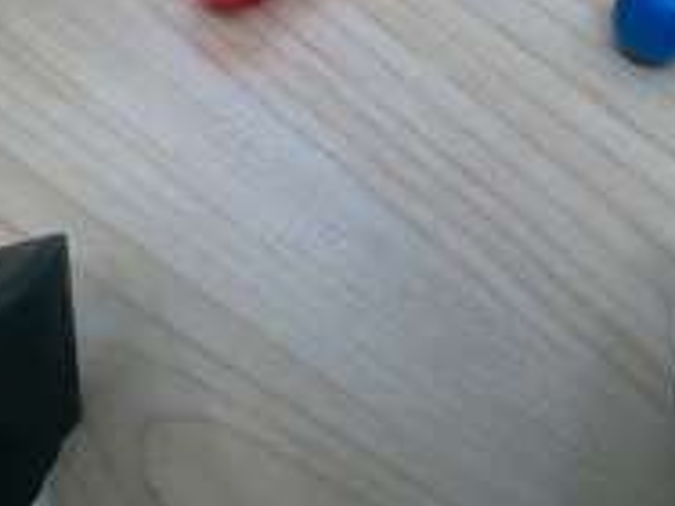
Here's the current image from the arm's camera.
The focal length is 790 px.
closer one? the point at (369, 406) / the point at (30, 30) point at (369, 406)
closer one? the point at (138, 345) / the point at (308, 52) point at (138, 345)
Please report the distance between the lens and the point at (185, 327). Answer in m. 0.106
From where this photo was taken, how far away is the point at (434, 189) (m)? 0.117
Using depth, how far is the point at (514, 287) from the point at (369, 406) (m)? 0.027
